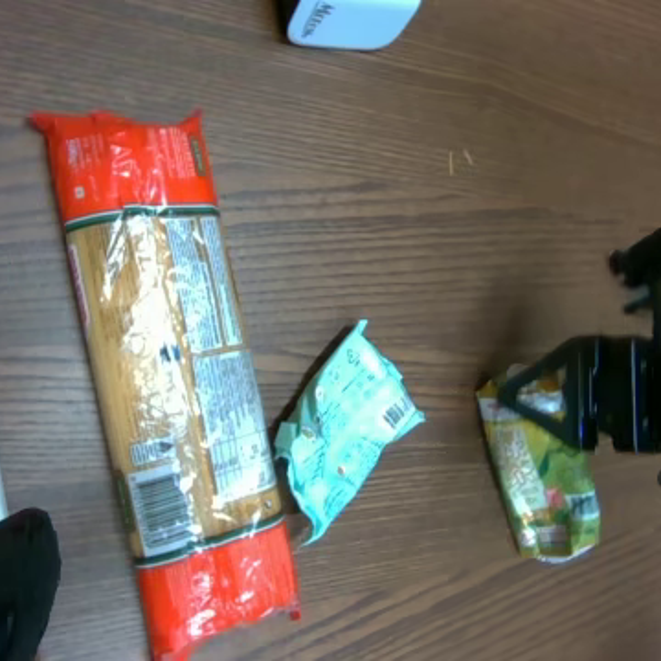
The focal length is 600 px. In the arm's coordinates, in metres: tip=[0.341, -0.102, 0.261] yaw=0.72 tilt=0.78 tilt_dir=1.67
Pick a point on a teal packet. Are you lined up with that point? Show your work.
Teal packet: pixel (353, 414)
Where the gripper would land if lowered vertically: (118, 457)
Error right in the picture ≈ 0.137 m
Error up in the picture ≈ 0.025 m
Picture right, in the arm's axes = (cos(yaw), sin(yaw)) = (cos(0.72), sin(0.72)) = (0.752, 0.659)
Picture up, in the arm's axes = (-sin(yaw), cos(yaw)) = (-0.659, 0.752)
Move = error right · picture right + error up · picture up = 0.137 · (0.752, 0.659) + 0.025 · (-0.659, 0.752) = (0.087, 0.109) m
New position = tip + move = (0.341, -0.102) + (0.087, 0.109) = (0.428, 0.007) m
Distance to move = √(0.087² + 0.109²) = 0.139 m
Lined up (within 0.02 m)? 0.139 ≥ 0.02, so no
